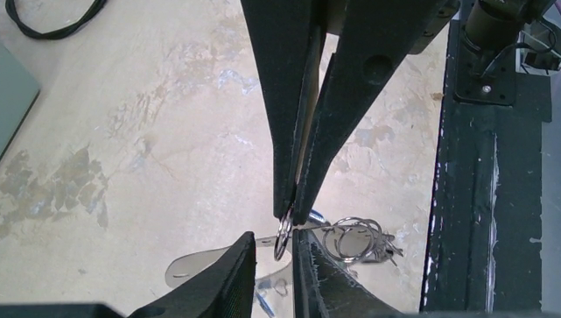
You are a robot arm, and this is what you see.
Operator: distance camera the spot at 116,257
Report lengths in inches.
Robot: Depth: 17.0 in.
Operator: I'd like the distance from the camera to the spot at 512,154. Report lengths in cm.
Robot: It's 41.5 cm away.
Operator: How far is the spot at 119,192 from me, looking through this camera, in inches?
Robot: 18.3 in from the camera.
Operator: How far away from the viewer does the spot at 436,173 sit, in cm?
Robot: About 42.3 cm.
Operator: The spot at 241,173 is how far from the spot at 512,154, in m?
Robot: Looks like 0.315 m.
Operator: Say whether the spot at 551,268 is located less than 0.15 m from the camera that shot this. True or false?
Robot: false
